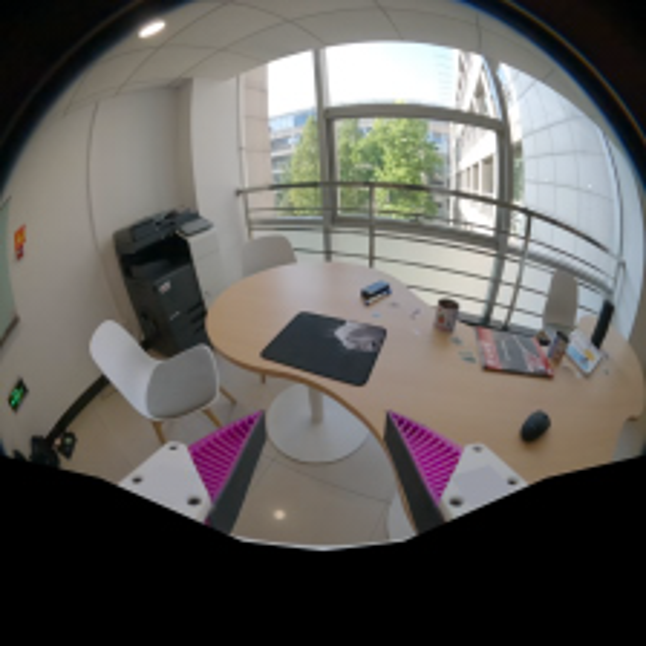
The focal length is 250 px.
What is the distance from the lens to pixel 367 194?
6.153 ft

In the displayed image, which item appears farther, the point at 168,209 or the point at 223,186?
the point at 223,186

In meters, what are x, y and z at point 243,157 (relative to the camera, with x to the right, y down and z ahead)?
(-0.832, -1.723, 2.122)

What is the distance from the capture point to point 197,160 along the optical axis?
166.4 centimetres

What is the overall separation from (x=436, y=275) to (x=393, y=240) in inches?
18.31

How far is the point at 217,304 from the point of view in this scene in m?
0.950

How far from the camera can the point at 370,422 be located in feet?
1.577

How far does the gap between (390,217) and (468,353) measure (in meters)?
1.578

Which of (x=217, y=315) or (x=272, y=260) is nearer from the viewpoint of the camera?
(x=217, y=315)

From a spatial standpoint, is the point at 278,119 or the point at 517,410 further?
the point at 278,119

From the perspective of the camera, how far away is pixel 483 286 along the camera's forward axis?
1.815 m

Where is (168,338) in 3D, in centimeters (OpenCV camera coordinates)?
(-113.0, 12.1, 159.4)

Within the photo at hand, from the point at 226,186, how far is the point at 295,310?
1945mm

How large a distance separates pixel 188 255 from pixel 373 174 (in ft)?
5.099

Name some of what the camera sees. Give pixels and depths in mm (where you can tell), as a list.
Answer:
- small dark mouse [534, 425]
- white chair [151, 376]: 1015 mm
- dark mouse mat [318, 350]: 680 mm
- black printer cabinet [160, 278]: 1325 mm
- round wooden table [434, 405]: 498 mm

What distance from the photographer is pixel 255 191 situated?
225.6 cm

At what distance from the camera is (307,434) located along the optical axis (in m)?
1.263

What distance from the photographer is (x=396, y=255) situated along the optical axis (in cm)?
200.4
